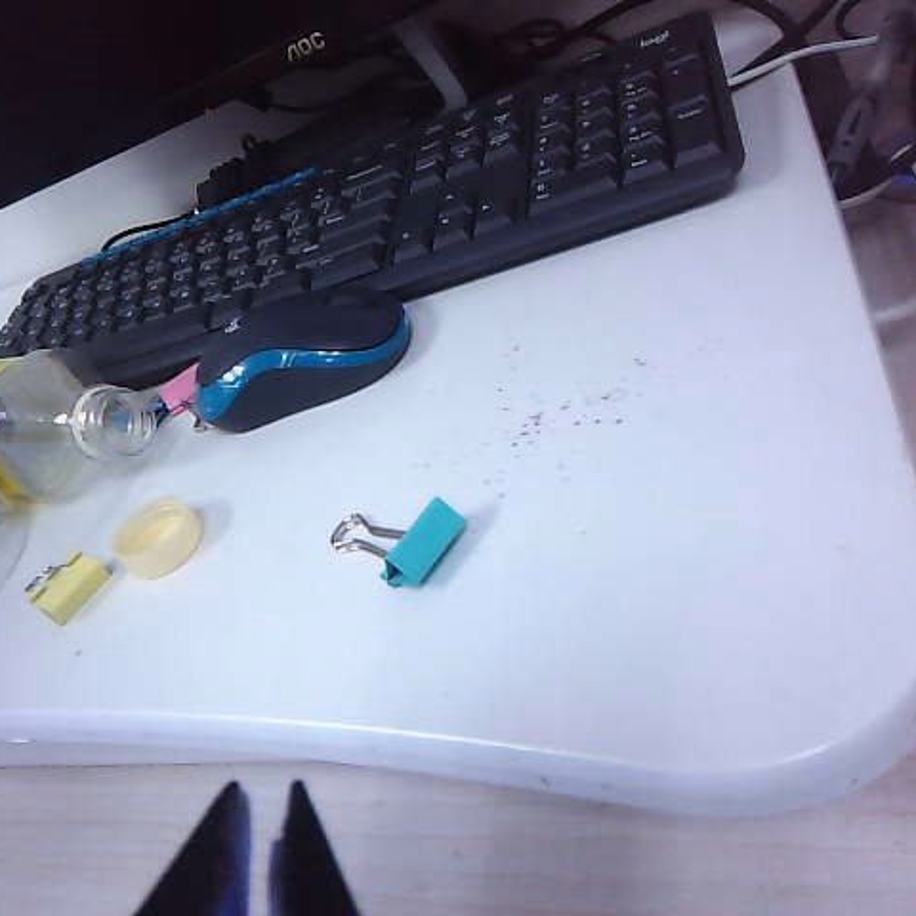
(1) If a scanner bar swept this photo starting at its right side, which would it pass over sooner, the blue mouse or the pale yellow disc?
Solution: the blue mouse
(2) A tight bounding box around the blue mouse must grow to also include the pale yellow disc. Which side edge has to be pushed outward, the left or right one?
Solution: left
